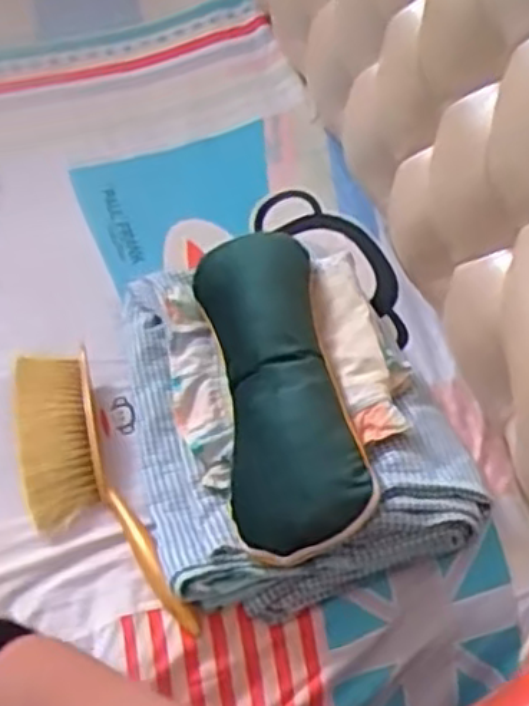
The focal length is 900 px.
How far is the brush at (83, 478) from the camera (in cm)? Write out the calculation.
Edge pixels: (74, 356), (193, 636)
True size parallel to the image plane ≈ 32.0 cm
Size in the image = √((193 - 74)² + (636 - 356)²) = 304 px
Depth = focal length · true size / size in the image = 900 · 32.0 / 304 = 94.7 cm
